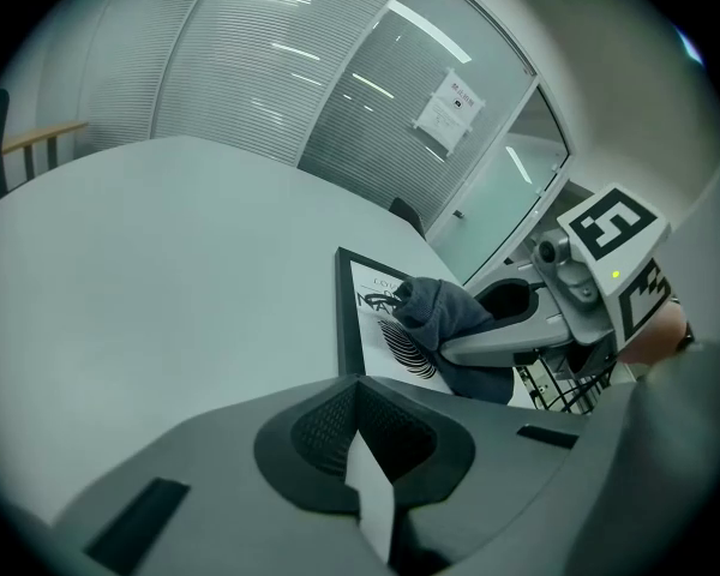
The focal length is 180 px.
**Question:** I'm trying to figure out how much farther back the spot at x=281, y=166 is than the spot at x=345, y=257. Any idea? Report lengths in cm.
**Answer:** 26.3

**Question:** What's the distance from my viewpoint to the spot at x=477, y=261? Report lengths in cm.
**Answer:** 198.1

**Question:** So how much further back is the spot at x=316, y=222 than the spot at x=490, y=381, then? Report lengths in cm.
**Answer:** 16.1

**Question:** Which of these is closer to the viewer: the spot at x=341, y=288 or the spot at x=282, y=190?
**Answer:** spot at x=341, y=288

